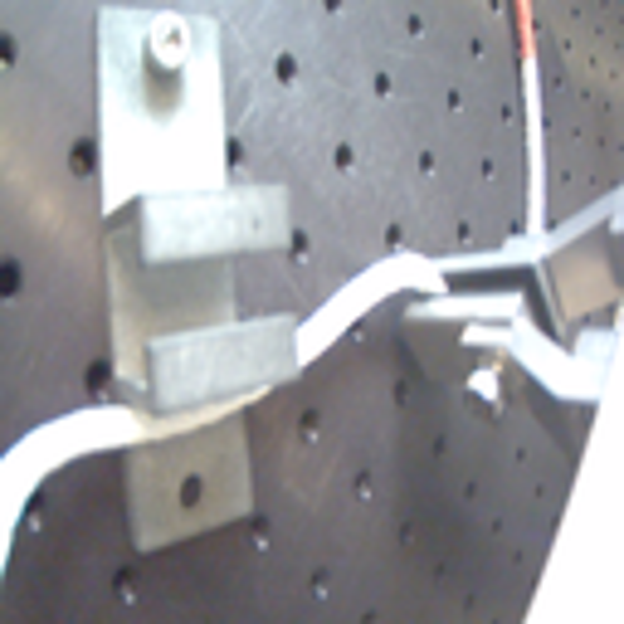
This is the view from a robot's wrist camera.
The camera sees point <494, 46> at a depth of 0.185m.
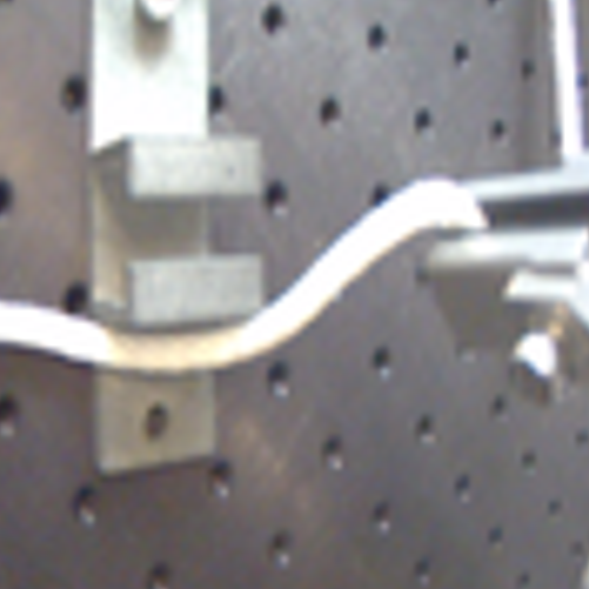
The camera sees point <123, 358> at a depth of 0.149m.
